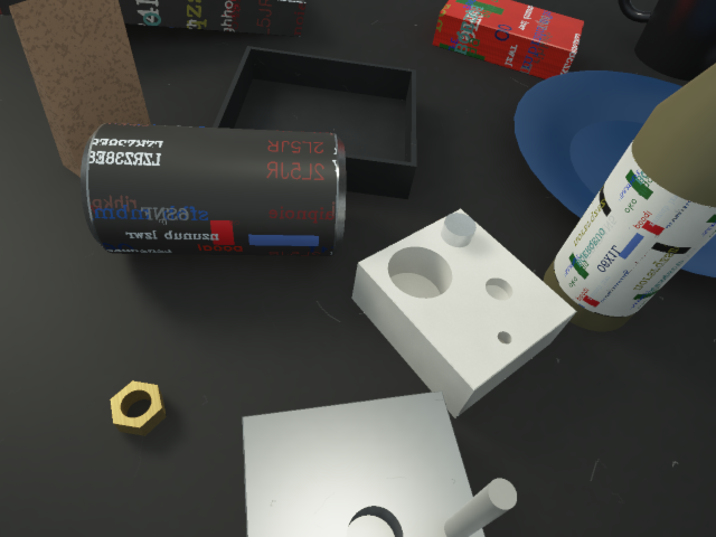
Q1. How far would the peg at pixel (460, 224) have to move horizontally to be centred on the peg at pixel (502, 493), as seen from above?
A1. 14.2cm

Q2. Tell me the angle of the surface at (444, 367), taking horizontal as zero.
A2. 89 degrees

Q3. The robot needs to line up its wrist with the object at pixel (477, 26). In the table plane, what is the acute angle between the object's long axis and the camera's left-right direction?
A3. 22 degrees

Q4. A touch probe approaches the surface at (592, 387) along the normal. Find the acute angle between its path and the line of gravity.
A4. 0 degrees

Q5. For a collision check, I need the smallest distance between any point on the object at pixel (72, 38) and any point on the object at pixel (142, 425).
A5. 15.0cm

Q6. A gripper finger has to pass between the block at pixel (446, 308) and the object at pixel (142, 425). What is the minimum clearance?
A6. 10.5cm

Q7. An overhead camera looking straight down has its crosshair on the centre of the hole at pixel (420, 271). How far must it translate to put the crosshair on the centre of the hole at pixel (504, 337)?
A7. 5.1cm

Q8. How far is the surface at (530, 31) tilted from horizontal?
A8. 1 degree

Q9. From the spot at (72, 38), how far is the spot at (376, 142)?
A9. 18.9cm

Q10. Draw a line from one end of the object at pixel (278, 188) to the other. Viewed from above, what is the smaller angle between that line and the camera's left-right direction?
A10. 4 degrees

